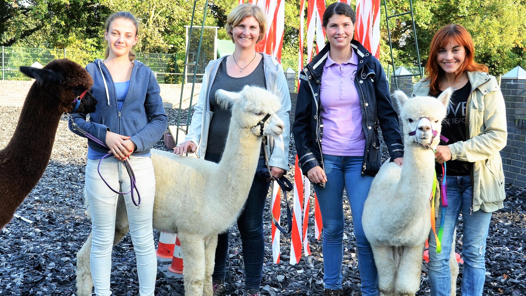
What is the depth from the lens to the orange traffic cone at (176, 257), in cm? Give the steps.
Opposite edges: (177, 236), (173, 272)
Physical size across the view: about 33.3 cm
Size in pixels = sqrt((177 - 173)^2 + (272 - 236)^2) = 36 px
Focal length: about 430 px
Depth = focal length * physical size / size in pixels = 430 * 33.3 / 36 = 397.7 cm
